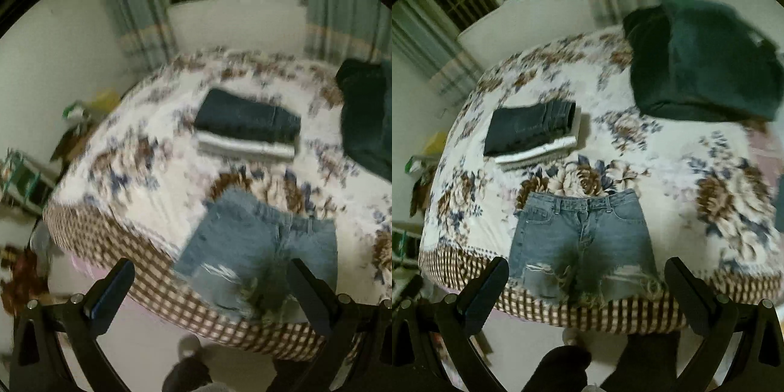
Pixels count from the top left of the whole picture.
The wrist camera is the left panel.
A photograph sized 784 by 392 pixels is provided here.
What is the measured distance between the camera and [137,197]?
622 mm

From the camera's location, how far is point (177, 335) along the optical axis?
2.582 feet

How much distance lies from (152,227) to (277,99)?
77.7 cm

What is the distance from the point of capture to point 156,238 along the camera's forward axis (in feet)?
1.750

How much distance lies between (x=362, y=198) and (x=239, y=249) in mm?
479

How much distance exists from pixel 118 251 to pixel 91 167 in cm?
46.8

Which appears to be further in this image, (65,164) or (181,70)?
(65,164)

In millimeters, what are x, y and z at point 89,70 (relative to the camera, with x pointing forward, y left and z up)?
(1392, 1157, 1343)

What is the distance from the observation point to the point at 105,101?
148.3 cm

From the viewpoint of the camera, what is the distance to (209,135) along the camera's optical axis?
57.5cm

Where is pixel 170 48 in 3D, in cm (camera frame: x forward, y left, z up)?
(147.1, 29.9, 155.4)

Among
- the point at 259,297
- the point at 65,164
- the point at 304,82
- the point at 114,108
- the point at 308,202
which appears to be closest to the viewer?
the point at 259,297

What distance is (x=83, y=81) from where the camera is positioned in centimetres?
139.4

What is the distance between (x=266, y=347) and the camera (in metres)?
0.341

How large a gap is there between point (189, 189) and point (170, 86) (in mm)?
766

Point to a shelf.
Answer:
(17,178)

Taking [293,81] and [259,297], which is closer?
[259,297]

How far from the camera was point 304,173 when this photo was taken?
21.34 inches
